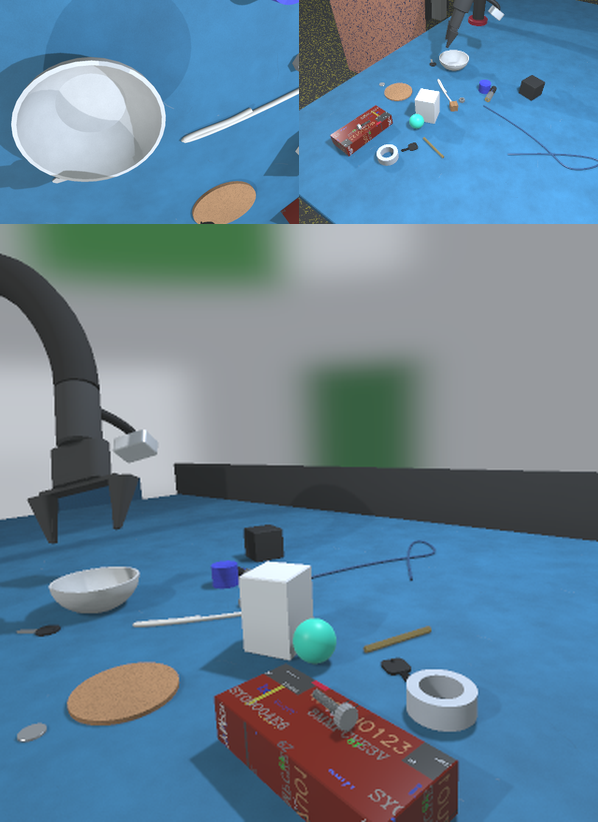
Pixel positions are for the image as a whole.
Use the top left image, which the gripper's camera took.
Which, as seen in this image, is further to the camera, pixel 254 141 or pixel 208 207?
pixel 208 207

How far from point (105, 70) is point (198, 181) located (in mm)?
182

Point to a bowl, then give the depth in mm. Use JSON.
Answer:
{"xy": [88, 120], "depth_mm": 219}

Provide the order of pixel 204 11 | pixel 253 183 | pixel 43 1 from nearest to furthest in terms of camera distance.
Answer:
1. pixel 43 1
2. pixel 204 11
3. pixel 253 183

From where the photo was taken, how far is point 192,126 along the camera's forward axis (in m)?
0.255

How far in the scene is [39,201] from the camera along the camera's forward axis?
265 mm

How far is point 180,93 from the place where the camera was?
0.229 m

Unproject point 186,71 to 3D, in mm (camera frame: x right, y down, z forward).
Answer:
(31, -34, 218)

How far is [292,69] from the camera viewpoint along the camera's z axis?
24.2cm

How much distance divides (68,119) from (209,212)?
9.07 inches

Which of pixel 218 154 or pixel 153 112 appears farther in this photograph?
pixel 218 154

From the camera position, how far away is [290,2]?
172 millimetres

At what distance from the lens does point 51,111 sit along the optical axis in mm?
203

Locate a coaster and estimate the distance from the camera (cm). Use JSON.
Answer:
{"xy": [224, 203], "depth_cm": 33.6}

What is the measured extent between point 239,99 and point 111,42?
13.3cm

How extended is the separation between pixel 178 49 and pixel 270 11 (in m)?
0.078

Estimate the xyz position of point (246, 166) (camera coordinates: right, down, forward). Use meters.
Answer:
(0.116, 0.065, 0.310)

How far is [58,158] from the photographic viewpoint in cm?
20.9

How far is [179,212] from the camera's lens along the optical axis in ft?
1.088
